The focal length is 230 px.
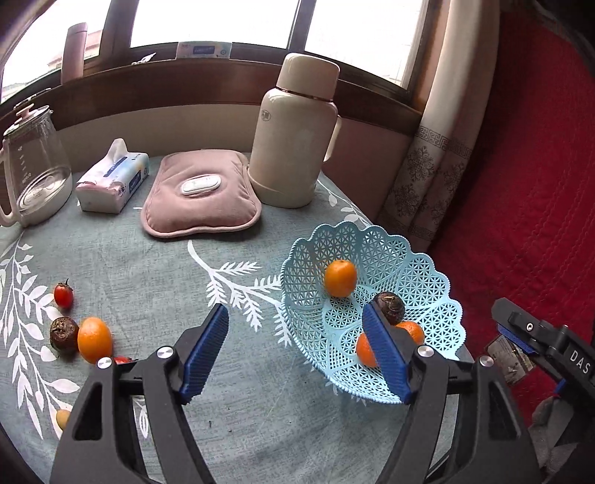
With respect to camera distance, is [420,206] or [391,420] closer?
[391,420]

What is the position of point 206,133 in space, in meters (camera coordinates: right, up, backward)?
(-0.218, 0.276, -0.483)

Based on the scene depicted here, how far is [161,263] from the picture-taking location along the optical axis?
235mm

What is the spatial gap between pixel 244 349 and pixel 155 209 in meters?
0.217

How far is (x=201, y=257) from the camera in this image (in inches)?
10.09

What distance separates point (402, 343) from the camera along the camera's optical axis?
79mm

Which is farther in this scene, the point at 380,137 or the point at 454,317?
the point at 380,137

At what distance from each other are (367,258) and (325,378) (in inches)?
6.49

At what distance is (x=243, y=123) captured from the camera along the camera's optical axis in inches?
20.06

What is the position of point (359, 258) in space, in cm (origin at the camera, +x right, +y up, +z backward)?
(8.4, -1.6, -29.2)

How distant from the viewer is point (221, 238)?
285 mm

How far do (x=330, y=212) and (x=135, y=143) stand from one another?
48.0cm

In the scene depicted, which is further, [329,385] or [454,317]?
[454,317]

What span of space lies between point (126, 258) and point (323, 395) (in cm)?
26.7

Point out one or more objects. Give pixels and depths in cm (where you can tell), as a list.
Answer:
- orange [340,277]: 24.1 cm
- small red tomato [63,295]
- dark brown fruit [390,307]: 23.4 cm
- blue basket [428,268]: 26.8 cm

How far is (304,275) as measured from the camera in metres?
0.245

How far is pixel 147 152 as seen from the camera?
17.20 inches

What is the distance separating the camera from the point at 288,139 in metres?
0.308
